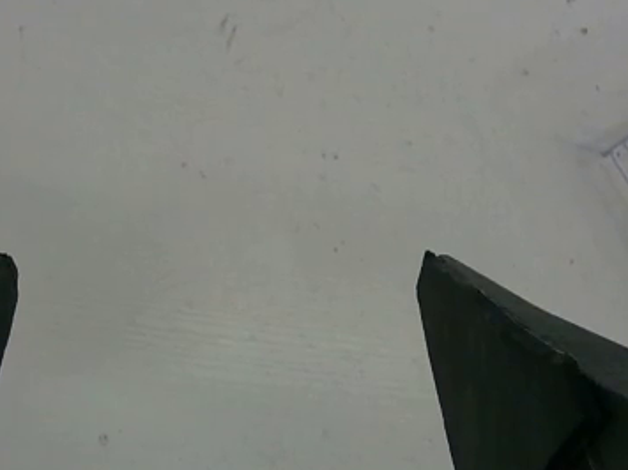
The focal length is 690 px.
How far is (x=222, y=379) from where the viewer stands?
37.0cm

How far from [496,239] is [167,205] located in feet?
0.682

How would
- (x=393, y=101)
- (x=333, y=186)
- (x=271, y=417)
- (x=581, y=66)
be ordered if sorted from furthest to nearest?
(x=581, y=66) → (x=393, y=101) → (x=333, y=186) → (x=271, y=417)

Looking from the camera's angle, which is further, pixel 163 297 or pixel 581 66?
pixel 581 66

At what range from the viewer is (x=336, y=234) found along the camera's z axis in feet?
1.352

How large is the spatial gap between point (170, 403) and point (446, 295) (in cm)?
25.8

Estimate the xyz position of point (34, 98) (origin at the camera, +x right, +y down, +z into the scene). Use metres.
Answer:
(-0.158, -0.077, 0.372)

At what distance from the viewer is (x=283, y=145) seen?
0.415m

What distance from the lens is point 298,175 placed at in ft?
1.355

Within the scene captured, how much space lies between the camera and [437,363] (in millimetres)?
141

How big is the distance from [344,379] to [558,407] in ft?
1.018

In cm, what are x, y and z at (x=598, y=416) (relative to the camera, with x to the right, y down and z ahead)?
(3.0, 1.9, 7.9)

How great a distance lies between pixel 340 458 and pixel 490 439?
0.930 ft

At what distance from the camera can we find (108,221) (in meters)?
0.369

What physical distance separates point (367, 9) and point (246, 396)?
26.4cm

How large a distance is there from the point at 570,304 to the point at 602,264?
0.131 ft

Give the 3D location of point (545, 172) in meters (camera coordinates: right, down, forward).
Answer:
(0.154, -0.043, 0.474)

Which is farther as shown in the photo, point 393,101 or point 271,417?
point 393,101

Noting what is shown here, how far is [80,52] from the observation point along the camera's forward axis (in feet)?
1.270

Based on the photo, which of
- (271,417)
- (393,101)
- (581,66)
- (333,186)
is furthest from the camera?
(581,66)

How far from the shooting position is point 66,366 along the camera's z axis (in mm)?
345

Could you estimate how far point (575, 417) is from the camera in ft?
0.272

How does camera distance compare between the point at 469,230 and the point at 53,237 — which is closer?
the point at 53,237
